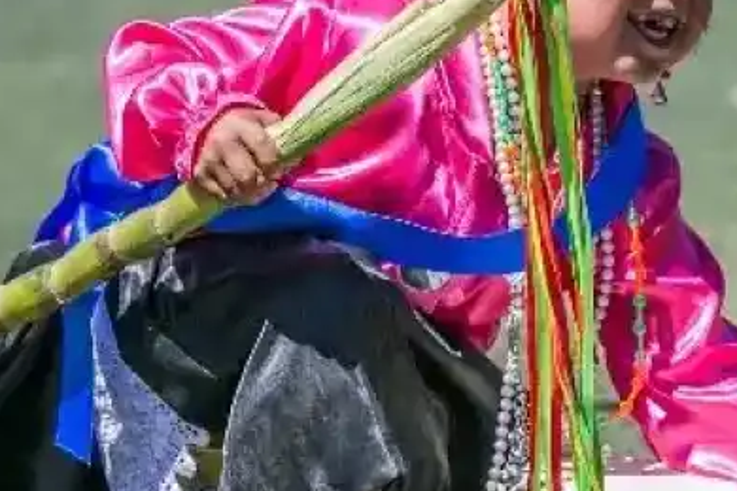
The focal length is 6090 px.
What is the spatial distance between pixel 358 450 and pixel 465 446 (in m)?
0.52

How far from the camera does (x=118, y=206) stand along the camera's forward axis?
611 cm

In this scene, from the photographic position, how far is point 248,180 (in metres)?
5.53

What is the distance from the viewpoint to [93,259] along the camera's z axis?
5.72 meters

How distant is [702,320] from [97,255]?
858 mm

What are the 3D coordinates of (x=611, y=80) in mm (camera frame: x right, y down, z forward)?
(242, -165, 6079)

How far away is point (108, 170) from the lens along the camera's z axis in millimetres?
6148

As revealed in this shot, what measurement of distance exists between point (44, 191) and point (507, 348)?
4.75 m

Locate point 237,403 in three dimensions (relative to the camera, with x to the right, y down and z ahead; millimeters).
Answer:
(-126, 152, 5862)

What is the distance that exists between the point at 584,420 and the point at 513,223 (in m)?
0.61

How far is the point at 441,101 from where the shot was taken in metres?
6.08

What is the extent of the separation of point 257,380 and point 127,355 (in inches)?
10.6

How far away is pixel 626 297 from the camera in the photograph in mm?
6310

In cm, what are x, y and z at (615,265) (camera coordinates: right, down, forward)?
(25, 2, 626)

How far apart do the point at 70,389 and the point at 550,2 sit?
3.16 ft

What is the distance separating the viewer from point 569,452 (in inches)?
251

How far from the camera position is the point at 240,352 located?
5.94m

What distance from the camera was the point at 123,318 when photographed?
6082 millimetres
